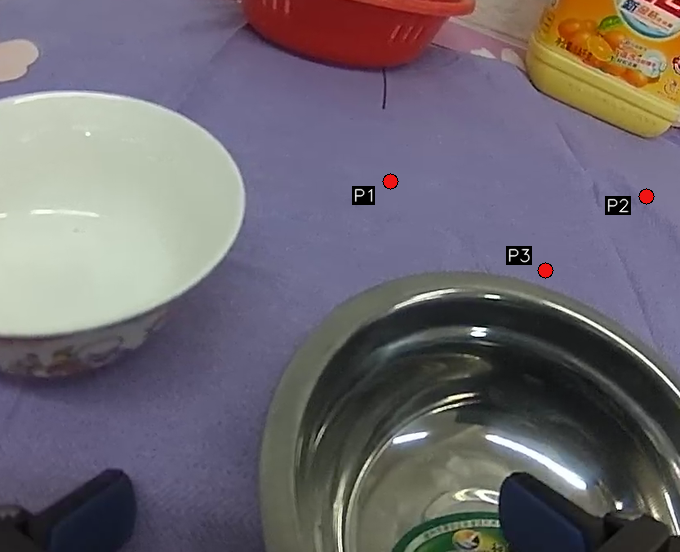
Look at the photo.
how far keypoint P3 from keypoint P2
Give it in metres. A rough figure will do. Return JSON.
{"answer_m": 0.15}

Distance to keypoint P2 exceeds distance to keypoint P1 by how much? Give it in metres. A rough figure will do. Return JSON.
{"answer_m": 0.07}

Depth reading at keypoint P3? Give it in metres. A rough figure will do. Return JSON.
{"answer_m": 0.28}

